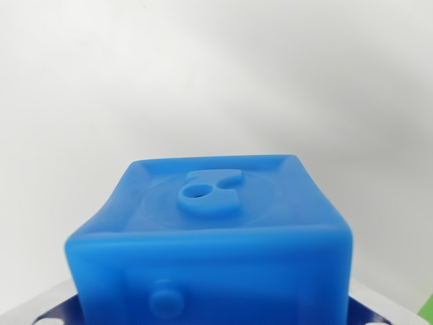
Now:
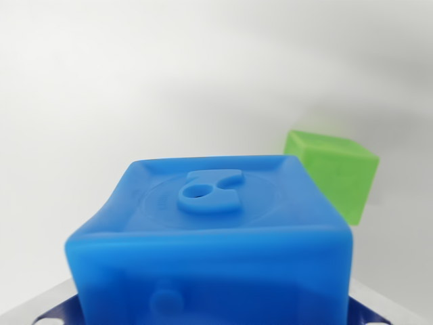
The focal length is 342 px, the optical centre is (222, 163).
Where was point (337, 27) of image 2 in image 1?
out of view
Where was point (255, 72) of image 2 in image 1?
out of view
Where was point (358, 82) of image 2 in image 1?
out of view
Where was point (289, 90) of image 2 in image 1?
out of view
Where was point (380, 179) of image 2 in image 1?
out of view
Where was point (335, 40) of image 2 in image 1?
out of view
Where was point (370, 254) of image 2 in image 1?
out of view
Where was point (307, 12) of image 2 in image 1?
out of view
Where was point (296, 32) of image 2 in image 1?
out of view
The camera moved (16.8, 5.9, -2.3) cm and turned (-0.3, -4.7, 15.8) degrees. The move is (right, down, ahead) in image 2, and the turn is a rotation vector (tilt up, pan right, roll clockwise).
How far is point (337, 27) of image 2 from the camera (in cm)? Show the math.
Match in image 1: out of view, so can't triangulate
Estimated depth ≈ 26.5 cm
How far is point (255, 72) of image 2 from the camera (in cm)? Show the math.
Match in image 1: out of view, so can't triangulate
Estimated depth ≈ 27.4 cm
